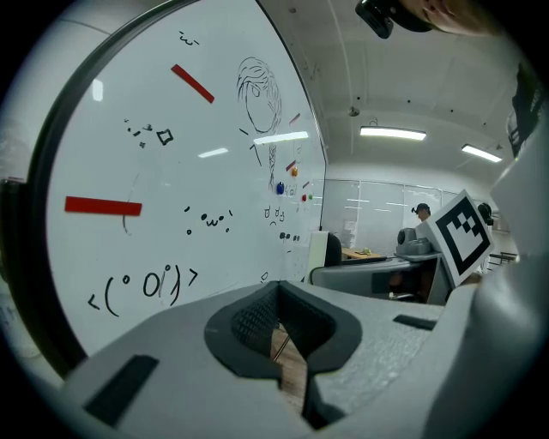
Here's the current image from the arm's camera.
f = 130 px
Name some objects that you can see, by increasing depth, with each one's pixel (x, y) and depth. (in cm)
ceiling light: [303, 135]; 43.9 cm
wooden table: [347, 253]; 229.3 cm

